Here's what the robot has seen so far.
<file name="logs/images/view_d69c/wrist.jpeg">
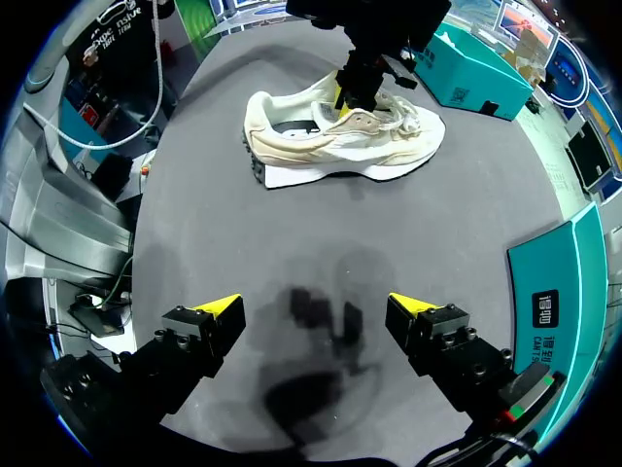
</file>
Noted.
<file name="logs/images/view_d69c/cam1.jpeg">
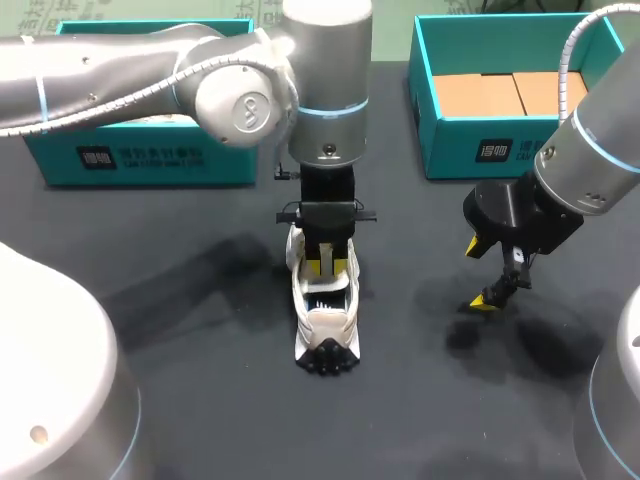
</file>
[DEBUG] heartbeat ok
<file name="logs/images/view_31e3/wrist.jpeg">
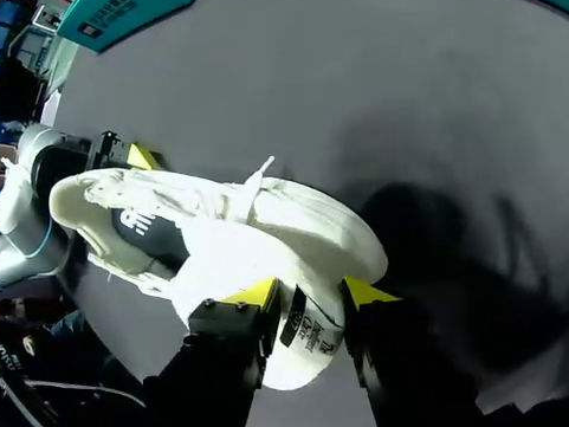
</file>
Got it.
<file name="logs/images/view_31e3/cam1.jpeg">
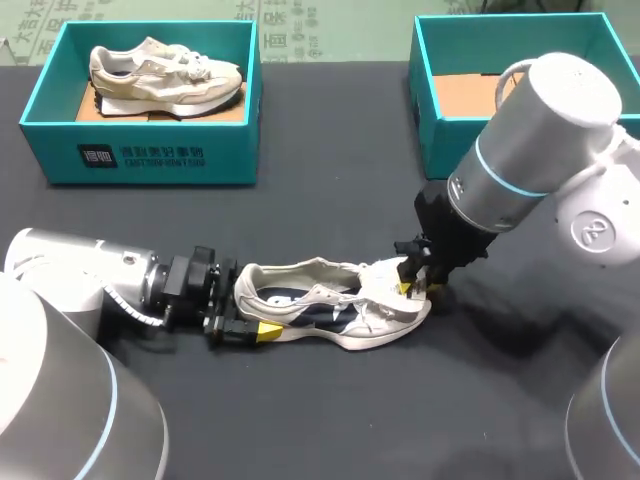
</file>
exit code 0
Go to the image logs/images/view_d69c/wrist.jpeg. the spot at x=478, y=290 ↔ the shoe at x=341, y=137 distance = 10.8 inches
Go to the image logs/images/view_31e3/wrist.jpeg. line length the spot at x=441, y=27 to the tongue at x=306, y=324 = 9.1 inches
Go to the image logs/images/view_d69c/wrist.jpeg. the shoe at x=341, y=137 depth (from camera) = 8.0 inches
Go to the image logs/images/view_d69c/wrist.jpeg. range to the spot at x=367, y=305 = 8.7 inches
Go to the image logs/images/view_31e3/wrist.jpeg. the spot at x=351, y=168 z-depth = 6.7 inches
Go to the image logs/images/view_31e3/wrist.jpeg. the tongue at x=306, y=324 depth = 4.2 inches
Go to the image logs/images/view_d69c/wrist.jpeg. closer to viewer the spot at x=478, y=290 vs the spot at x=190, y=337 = The spot at x=190, y=337
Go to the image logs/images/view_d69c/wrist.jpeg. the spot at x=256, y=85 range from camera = 14.7 inches
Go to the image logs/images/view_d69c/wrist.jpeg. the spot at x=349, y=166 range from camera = 10.0 inches
